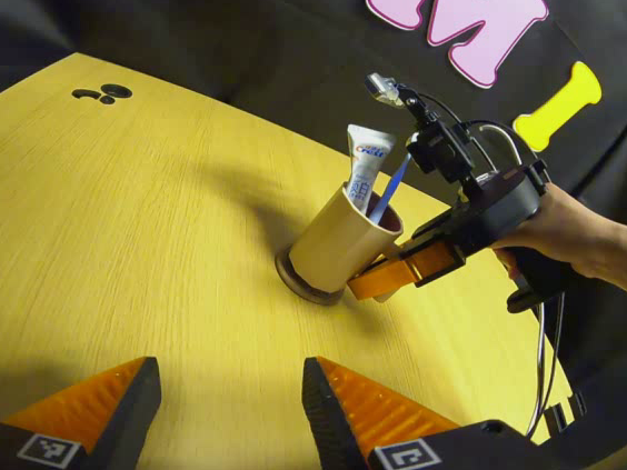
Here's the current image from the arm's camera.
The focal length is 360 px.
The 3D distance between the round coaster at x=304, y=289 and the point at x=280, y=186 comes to 21 cm.
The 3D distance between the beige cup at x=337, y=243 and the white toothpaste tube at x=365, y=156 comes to 10 cm.
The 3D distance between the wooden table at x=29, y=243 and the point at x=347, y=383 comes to 25 cm.
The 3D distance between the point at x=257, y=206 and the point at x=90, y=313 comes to 27 cm.
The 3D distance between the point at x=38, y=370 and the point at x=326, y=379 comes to 18 cm.
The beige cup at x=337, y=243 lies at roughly 33 cm from the camera.
